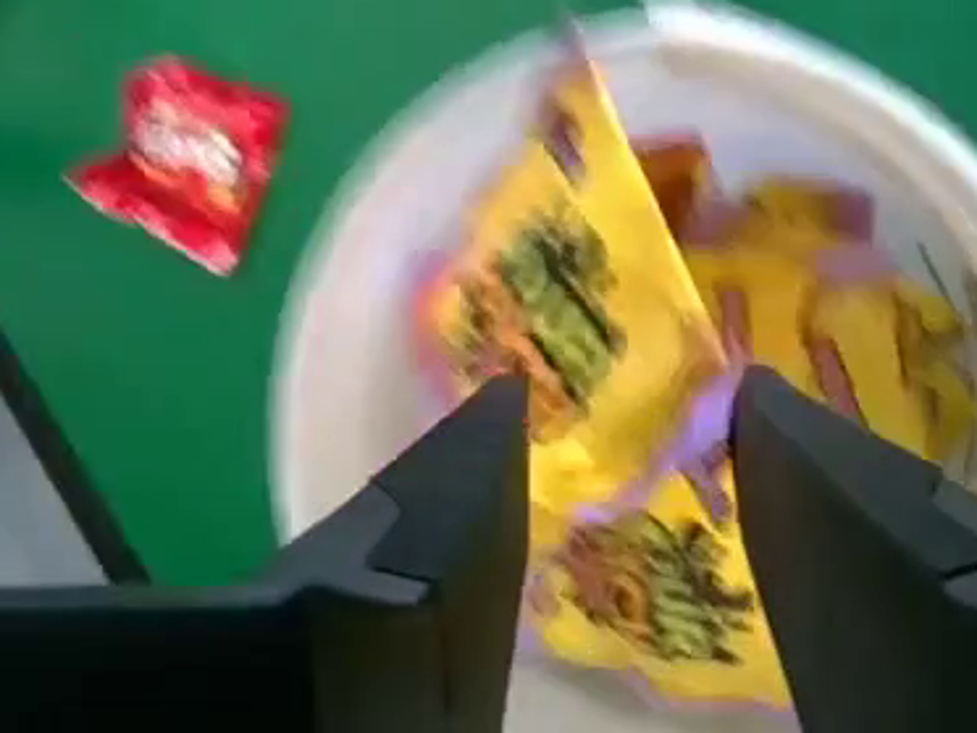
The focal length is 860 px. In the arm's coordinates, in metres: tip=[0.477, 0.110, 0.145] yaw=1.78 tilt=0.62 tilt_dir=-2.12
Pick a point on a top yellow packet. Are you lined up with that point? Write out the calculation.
Top yellow packet: pixel (563, 303)
Going straight down, the gripper lands at: (688, 395)
Error right in the picture ~ -0.022 m
Error up in the picture ~ 0.014 m
Picture right, in the arm's axes = (cos(yaw), sin(yaw)) = (cos(1.78), sin(1.78)) = (-0.208, 0.978)
Picture up, in the arm's axes = (-sin(yaw), cos(yaw)) = (-0.978, -0.208)
Move = error right * picture right + error up * picture up = -0.022 * (-0.208, 0.978) + 0.014 * (-0.978, -0.208) = (-0.009, -0.024) m
Target = tip + move = (0.477, 0.110) + (-0.009, -0.024) = (0.468, 0.086) m
Distance to move = sqrt((-0.009)**2 + (-0.024)**2) = 0.026 m
Lined up (within 0.02 m)? 0.026 >= 0.02, so no
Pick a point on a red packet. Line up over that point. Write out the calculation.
Red packet: pixel (179, 185)
Going straight down, the gripper lands at: (688, 395)
Error right in the picture ~ -0.247 m
Error up in the picture ~ 0.062 m
Picture right, in the arm's axes = (cos(yaw), sin(yaw)) = (cos(1.78), sin(1.78)) = (-0.208, 0.978)
Picture up, in the arm's axes = (-sin(yaw), cos(yaw)) = (-0.978, -0.208)
Move = error right * picture right + error up * picture up = -0.247 * (-0.208, 0.978) + 0.062 * (-0.978, -0.208) = (-0.009, -0.254) m
Target = tip + move = (0.477, 0.110) + (-0.009, -0.254) = (0.468, -0.144) m
Distance to move = sqrt((-0.009)**2 + (-0.254)**2) = 0.254 m
Lined up to begin with (within 0.02 m)? 0.254 >= 0.02, so no
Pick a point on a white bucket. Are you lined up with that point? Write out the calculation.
White bucket: pixel (728, 77)
Going straight down, the gripper lands at: (688, 395)
Error right in the picture ~ 0.000 m
Error up in the picture ~ 0.053 m
Picture right, in the arm's axes = (cos(yaw), sin(yaw)) = (cos(1.78), sin(1.78)) = (-0.208, 0.978)
Picture up, in the arm's axes = (-sin(yaw), cos(yaw)) = (-0.978, -0.208)
Move = error right * picture right + error up * picture up = 0.000 * (-0.208, 0.978) + 0.053 * (-0.978, -0.208) = (-0.052, -0.011) m
Target = tip + move = (0.477, 0.110) + (-0.052, -0.011) = (0.425, 0.099) m
Distance to move = sqrt((-0.052)**2 + (-0.011)**2) = 0.053 m
Lined up (within 0.02 m)? 0.053 >= 0.02, so no
